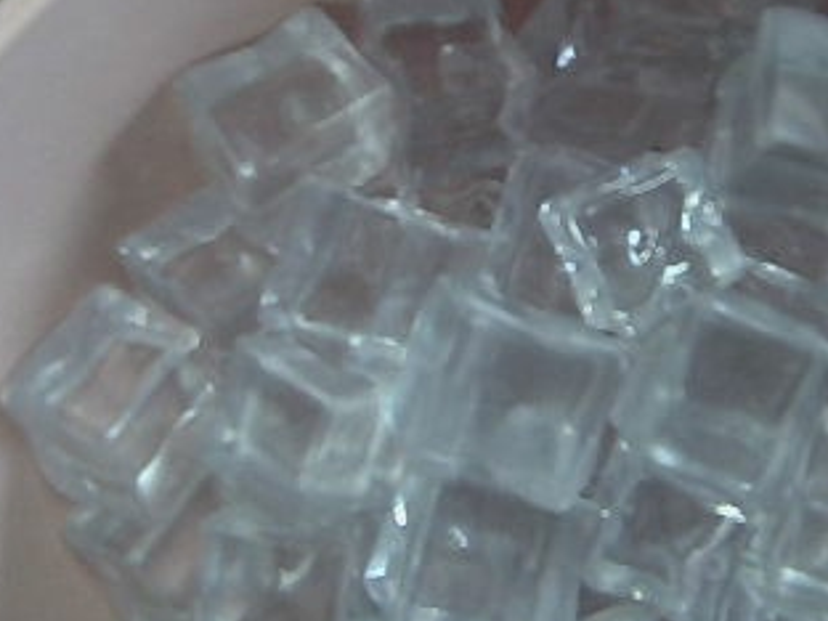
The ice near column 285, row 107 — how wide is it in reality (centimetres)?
2.7 cm.

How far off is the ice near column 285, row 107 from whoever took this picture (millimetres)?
170 mm.

